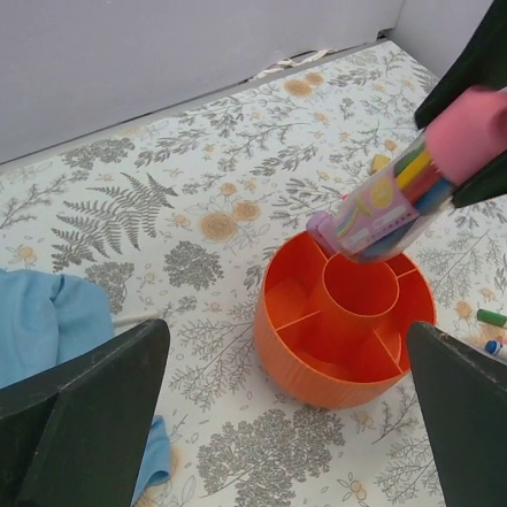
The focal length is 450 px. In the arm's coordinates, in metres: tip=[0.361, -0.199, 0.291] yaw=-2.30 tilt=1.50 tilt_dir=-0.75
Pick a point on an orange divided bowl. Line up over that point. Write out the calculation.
Orange divided bowl: pixel (335, 319)
Where the gripper would land: (223, 486)
Error right in the picture ≈ 0.068 m
Error up in the picture ≈ 0.102 m
Picture right, in the arm's axes = (cos(yaw), sin(yaw)) = (cos(-2.30), sin(-2.30)) = (-0.666, -0.746)
Picture up, in the arm's axes = (-sin(yaw), cos(yaw)) = (0.746, -0.666)
Move = error right × picture right + error up × picture up = 0.068 × (-0.666, -0.746) + 0.102 × (0.746, -0.666) = (0.031, -0.119) m
Target = tip + move = (0.361, -0.199) + (0.031, -0.119) = (0.392, -0.318) m
Length of the move = √(0.031² + (-0.119)²) = 0.123 m
Lined up to begin with (within 0.02 m)? 0.123 ≥ 0.02, so no
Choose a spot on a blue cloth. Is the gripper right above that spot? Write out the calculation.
Blue cloth: pixel (5, 327)
Where the gripper would land: (223, 486)
Error right in the picture ≈ -0.196 m
Error up in the picture ≈ 0.111 m
Picture right, in the arm's axes = (cos(yaw), sin(yaw)) = (cos(-2.30), sin(-2.30)) = (-0.666, -0.746)
Picture up, in the arm's axes = (-sin(yaw), cos(yaw)) = (0.746, -0.666)
Move = error right × picture right + error up × picture up = -0.196 × (-0.666, -0.746) + 0.111 × (0.746, -0.666) = (0.213, 0.072) m
Target = tip + move = (0.361, -0.199) + (0.213, 0.072) = (0.574, -0.127) m
Length of the move = √(0.213² + 0.072²) = 0.225 m
Lined up (within 0.02 m)? 0.225 ≥ 0.02, so no
